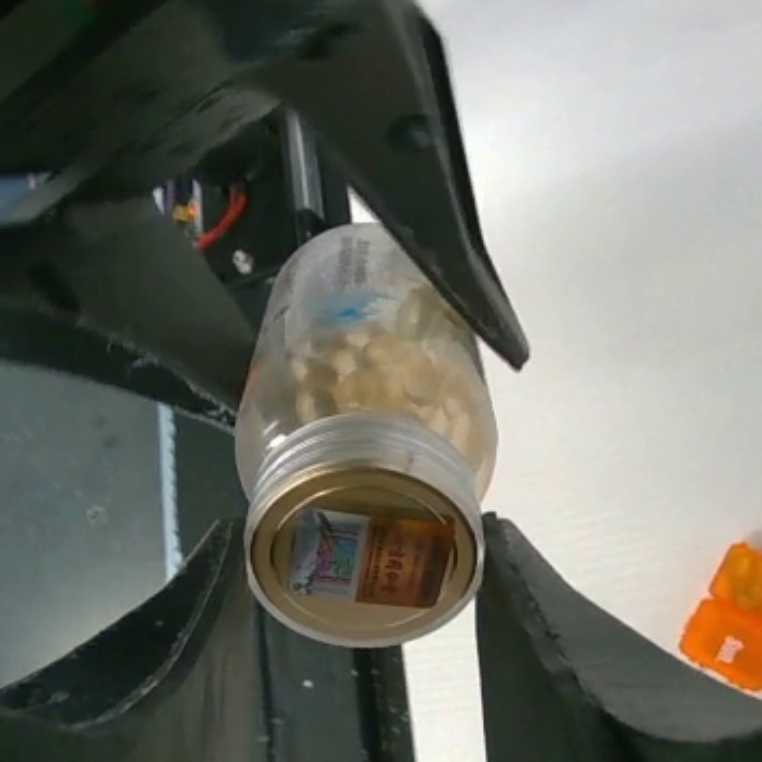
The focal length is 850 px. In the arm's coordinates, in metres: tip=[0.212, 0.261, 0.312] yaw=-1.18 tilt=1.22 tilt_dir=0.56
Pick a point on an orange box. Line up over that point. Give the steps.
Orange box: at (728, 640)
Going straight down, the gripper lands at: (374, 536)
Gap right in the image ~ 0.037 m
Gap up in the image ~ -0.005 m
Image right, in the arm's axes = (cos(yaw), sin(yaw)) = (cos(-1.18), sin(-1.18)) = (0.381, -0.925)
Image up, in the arm's axes = (-sin(yaw), cos(yaw)) = (0.925, 0.381)
Move = gap right * image right + gap up * image up = 0.037 * (0.381, -0.925) + (-0.005) * (0.925, 0.381) = (0.009, -0.036) m
Goal = tip + move = (0.212, 0.261) + (0.009, -0.036) = (0.221, 0.225) m
Length of the move = sqrt(0.009**2 + (-0.036)**2) = 0.037 m
Lined up before the move (within 0.02 m)? 0.037 >= 0.02, so no
